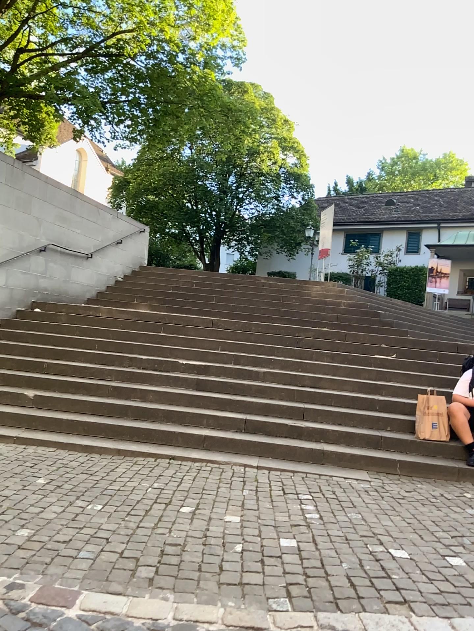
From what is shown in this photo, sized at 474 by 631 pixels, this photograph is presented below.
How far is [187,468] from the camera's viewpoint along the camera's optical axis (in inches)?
180

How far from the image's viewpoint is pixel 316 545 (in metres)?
3.18

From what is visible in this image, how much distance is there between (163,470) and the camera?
4.45 m

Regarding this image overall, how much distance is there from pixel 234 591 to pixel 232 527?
2.44 ft

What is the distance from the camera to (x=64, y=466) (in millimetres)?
4344

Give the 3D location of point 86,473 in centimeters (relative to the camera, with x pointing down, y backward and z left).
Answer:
(132, -421, 120)

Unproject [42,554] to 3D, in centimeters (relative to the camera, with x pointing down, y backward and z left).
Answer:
(132, -281, 104)

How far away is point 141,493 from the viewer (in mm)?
3846

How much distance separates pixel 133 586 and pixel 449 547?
1.98 meters

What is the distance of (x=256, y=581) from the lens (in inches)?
106

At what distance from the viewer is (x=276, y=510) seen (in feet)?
12.1

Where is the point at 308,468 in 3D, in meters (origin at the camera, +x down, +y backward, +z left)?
(1.46, -4.80, -0.66)

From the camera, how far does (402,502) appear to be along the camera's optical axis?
4.05 metres

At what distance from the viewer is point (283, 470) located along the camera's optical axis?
4676 mm
